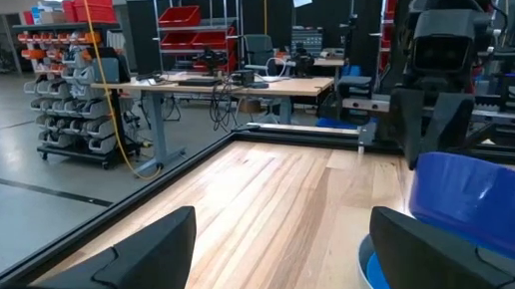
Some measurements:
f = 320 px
**if the hand moves 0.05 m straight ahead, does it still fall short of the dark blue round plastic bowl at x=476, y=198**
Yes

**Would lining up on the dark blue round plastic bowl at x=476, y=198 mean heading right?**
Yes

